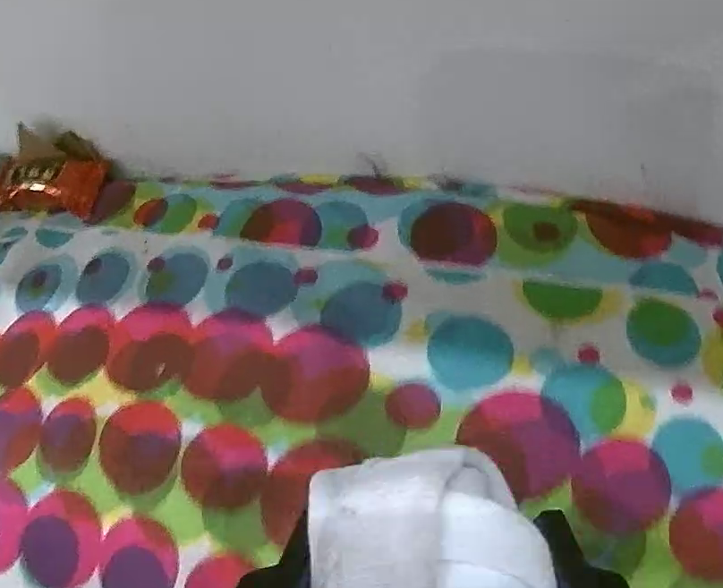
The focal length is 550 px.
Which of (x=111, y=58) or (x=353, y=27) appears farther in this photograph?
(x=111, y=58)

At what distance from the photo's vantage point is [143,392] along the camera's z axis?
0.158m

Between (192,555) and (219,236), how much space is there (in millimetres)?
110

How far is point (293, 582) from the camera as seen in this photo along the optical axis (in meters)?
0.083

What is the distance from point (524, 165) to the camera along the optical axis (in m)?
0.177

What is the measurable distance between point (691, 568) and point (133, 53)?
0.790 feet

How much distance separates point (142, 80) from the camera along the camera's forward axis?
0.189 m

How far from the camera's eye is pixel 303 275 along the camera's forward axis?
175 millimetres

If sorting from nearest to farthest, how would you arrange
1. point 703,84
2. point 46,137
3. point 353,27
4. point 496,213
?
point 703,84
point 353,27
point 496,213
point 46,137

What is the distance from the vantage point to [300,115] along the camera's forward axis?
7.36 inches

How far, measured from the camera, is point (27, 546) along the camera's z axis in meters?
0.132

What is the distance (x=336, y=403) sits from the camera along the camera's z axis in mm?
147

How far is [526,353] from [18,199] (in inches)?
9.07

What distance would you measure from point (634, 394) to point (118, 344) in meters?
0.161

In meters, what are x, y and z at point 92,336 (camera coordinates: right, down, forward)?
(-0.094, 0.012, 0.175)

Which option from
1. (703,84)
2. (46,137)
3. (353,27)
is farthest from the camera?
(46,137)

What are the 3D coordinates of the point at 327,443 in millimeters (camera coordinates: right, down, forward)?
(-9, 39, 140)

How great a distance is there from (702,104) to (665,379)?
8.4 cm

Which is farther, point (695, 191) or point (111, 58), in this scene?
point (111, 58)

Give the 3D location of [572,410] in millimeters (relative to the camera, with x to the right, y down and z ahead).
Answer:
(56, 30, 135)

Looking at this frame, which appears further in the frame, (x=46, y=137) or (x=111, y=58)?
(x=46, y=137)

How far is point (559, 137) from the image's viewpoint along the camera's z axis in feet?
0.538
